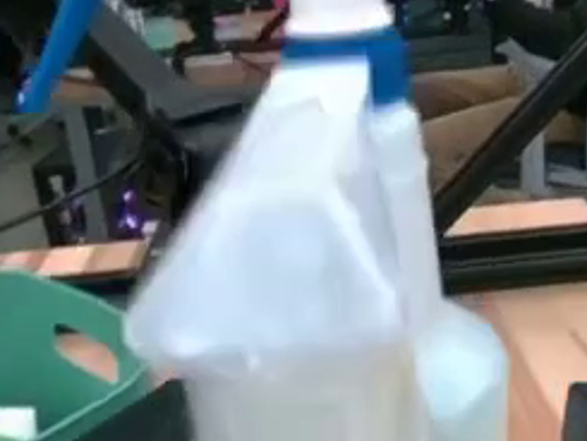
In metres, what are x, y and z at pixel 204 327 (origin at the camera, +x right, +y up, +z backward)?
(-0.010, -0.012, -0.088)

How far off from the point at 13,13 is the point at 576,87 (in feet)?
1.517

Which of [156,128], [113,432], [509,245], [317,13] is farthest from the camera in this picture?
[509,245]

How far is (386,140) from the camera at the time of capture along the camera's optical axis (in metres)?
0.199

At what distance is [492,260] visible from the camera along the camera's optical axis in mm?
631

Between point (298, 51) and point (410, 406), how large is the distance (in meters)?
0.125

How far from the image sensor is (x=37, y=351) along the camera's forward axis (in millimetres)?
417

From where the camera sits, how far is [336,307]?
8.8 cm

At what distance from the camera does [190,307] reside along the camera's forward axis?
90 mm

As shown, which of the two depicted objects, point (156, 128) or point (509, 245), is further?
point (509, 245)

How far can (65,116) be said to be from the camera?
1.844m

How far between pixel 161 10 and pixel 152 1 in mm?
30

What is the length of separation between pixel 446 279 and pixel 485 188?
0.079 meters

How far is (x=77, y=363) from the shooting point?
44.0cm

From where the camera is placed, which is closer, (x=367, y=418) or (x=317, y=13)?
(x=367, y=418)

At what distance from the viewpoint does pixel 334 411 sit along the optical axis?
86 millimetres

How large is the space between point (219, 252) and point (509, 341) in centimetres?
48.4

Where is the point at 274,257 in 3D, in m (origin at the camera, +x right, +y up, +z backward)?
(-0.002, -0.004, -0.091)

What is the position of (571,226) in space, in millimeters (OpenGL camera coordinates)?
(247, -6, -682)

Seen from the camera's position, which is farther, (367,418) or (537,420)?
(537,420)

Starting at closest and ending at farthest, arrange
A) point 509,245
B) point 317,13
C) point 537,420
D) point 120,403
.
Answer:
point 317,13 → point 120,403 → point 537,420 → point 509,245

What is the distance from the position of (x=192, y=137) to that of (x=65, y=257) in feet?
0.925

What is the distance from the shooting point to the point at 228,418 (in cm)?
8.8
